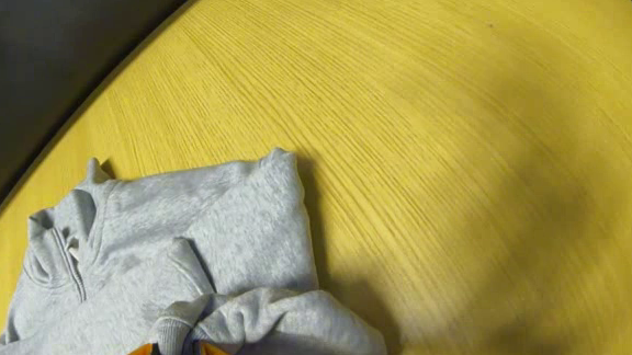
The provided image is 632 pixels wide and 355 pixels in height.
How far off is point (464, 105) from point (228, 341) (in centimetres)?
21.8

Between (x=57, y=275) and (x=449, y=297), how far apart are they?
367 millimetres

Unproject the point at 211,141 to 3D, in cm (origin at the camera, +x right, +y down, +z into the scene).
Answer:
(-9.2, -3.7, 30.6)

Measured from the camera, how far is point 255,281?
0.189 meters

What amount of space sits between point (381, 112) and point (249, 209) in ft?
0.408

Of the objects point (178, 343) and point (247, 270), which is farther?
point (247, 270)

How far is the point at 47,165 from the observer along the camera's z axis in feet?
1.371

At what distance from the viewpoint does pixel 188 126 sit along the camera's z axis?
327mm

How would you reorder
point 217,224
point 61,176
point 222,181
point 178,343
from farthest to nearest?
point 61,176
point 222,181
point 217,224
point 178,343

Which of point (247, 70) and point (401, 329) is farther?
point (247, 70)

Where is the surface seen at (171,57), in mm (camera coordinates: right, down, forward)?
(-165, -173, 389)

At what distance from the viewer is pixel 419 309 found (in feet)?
0.621

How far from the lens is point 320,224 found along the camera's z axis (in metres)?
0.236

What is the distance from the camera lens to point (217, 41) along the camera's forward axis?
1.193ft

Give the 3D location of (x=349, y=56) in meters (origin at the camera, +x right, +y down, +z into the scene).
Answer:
(0.035, -0.113, 0.283)

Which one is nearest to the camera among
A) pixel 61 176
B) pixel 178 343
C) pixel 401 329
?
pixel 178 343

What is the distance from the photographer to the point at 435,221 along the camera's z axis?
8.19 inches

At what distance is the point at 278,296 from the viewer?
0.164 meters

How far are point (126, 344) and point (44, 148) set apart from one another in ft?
1.372

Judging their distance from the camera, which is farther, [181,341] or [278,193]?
[278,193]

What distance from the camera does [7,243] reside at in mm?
392

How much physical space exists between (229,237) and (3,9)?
36.0 cm

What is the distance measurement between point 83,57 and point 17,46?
0.298ft
